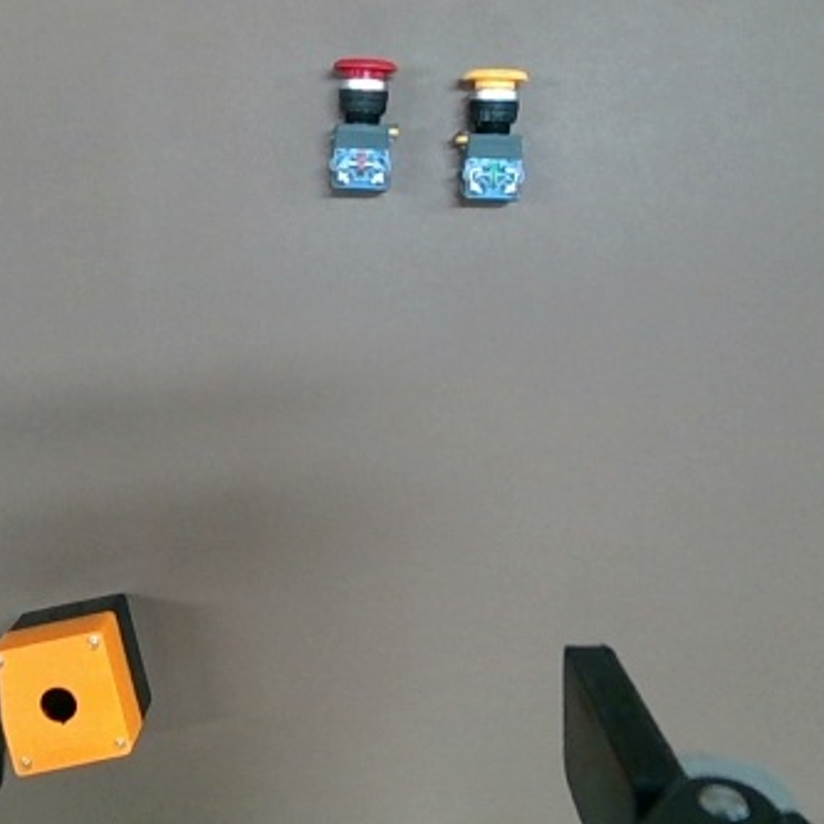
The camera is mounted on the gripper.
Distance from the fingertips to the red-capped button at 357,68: 447 mm.
